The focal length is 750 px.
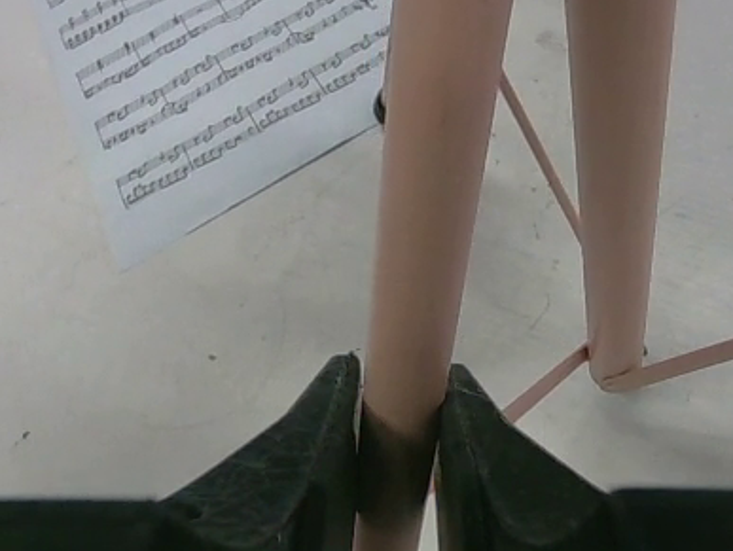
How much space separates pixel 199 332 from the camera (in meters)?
0.365

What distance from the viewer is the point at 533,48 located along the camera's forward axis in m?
0.393

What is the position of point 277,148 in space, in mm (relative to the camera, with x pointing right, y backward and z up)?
(-47, -407, 68)

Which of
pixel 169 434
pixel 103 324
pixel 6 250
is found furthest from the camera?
pixel 6 250

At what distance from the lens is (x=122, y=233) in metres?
0.410

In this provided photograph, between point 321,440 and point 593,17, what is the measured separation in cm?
9.8

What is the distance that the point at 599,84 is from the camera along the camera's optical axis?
15.0 cm

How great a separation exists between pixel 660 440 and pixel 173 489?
0.673 ft

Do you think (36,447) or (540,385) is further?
(36,447)

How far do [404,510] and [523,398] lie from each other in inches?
7.24

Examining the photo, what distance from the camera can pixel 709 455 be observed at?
271 millimetres

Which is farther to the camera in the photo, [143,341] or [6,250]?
[6,250]

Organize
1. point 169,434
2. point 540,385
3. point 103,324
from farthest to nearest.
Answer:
point 103,324, point 169,434, point 540,385

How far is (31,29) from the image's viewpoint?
1.726 feet

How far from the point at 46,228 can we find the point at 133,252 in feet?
0.213

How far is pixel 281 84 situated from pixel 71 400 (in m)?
0.204

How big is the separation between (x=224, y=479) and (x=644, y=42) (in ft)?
0.376

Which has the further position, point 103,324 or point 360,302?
point 103,324

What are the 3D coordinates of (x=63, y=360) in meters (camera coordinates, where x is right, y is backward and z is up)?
(-0.151, -0.380, -0.043)

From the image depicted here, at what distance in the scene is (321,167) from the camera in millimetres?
393

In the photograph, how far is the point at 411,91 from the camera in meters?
0.095

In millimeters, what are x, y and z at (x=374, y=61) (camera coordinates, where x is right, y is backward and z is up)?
(5, -419, 120)

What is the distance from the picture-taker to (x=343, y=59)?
0.427 meters
